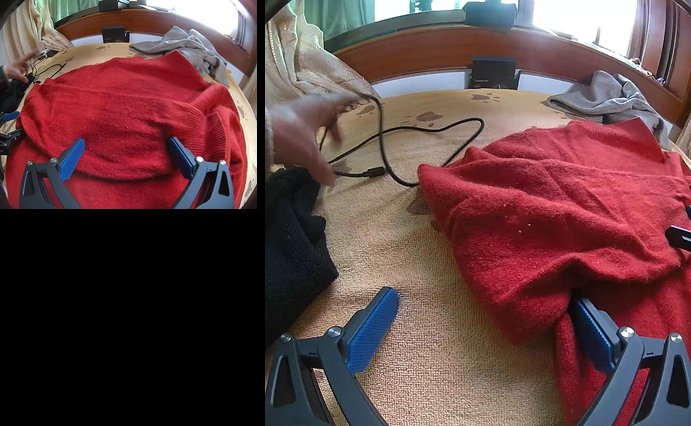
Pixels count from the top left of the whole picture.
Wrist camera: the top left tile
Depth order question: does the red sweater at column 128, row 102 come after the grey garment at column 185, row 45 going away from the camera? Answer yes or no.
Answer: no
what depth is the spot at column 156, row 188 at
Use cm.
Answer: Roughly 7.2 centimeters from the viewpoint.
The spot at column 184, row 113 or the spot at column 76, row 79, which one's closer?
Answer: The spot at column 184, row 113 is nearer the lens.
Tell me which of the spot at column 208, row 70 and the spot at column 50, row 145 sits nearer to the lens.
Answer: It's the spot at column 50, row 145.
